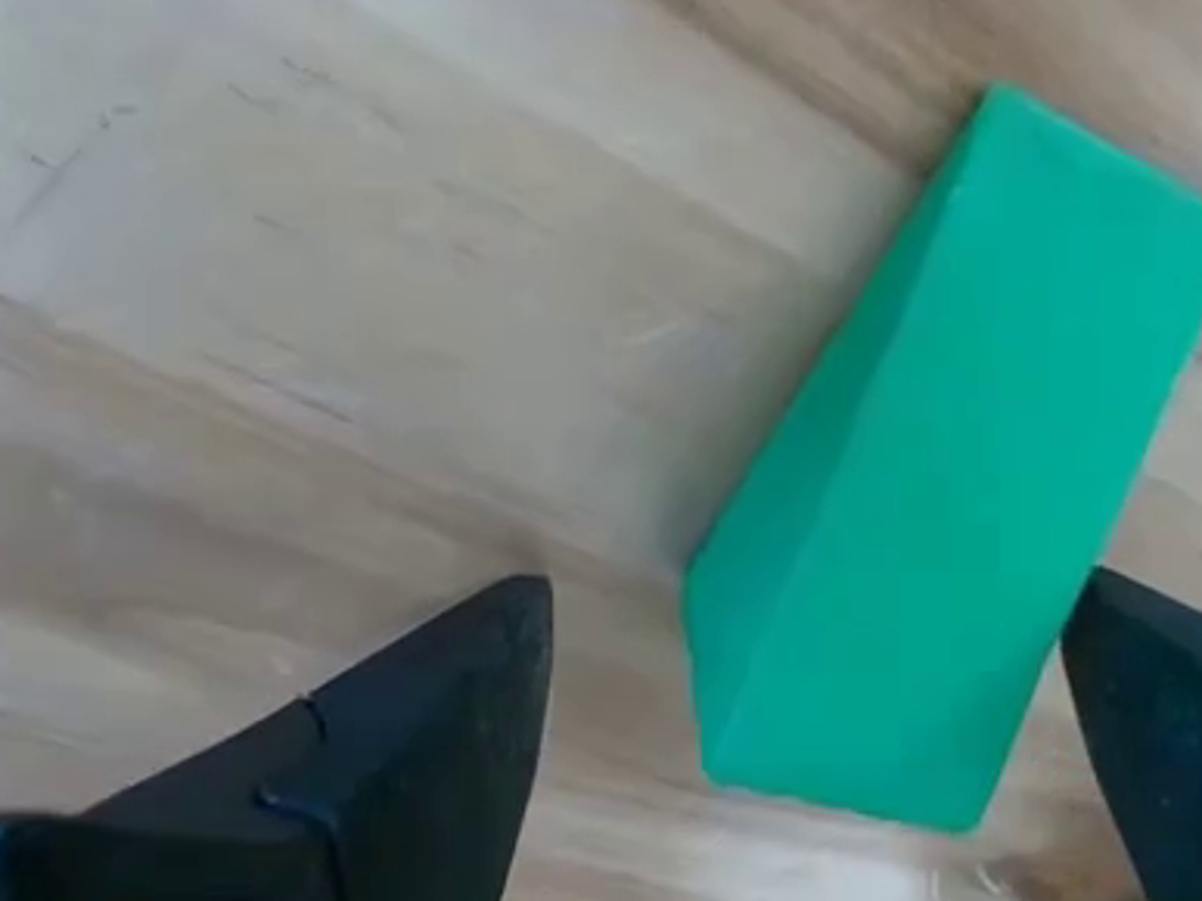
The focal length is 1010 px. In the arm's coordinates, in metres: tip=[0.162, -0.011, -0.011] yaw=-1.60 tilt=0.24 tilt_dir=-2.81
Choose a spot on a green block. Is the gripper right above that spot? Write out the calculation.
Green block: pixel (892, 563)
Going straight down, the gripper lands at: (819, 610)
Offset right in the picture ≈ 0.005 m
Offset up in the picture ≈ 0.015 m
Picture right, in the arm's axes = (cos(yaw), sin(yaw)) = (cos(-1.60), sin(-1.60)) = (-0.029, -1.000)
Picture up, in the arm's axes = (-sin(yaw), cos(yaw)) = (1.000, -0.029)
Move = offset right · picture right + offset up · picture up = 0.005 · (-0.029, -1.000) + 0.015 · (1.000, -0.029) = (0.015, -0.005) m
Goal = tip + move = (0.162, -0.011) + (0.015, -0.005) = (0.177, -0.016) m
Length of the move = √(0.015² + (-0.005)²) = 0.016 m
Lined up (within 0.02 m)? 0.016 < 0.02, so yes
